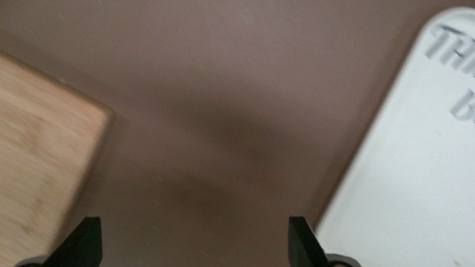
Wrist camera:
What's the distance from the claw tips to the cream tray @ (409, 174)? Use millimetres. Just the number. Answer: 235
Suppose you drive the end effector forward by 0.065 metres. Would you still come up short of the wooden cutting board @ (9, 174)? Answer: yes
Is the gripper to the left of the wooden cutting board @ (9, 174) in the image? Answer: no
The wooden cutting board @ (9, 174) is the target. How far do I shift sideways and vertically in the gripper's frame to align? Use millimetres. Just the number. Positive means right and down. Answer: -194, 21
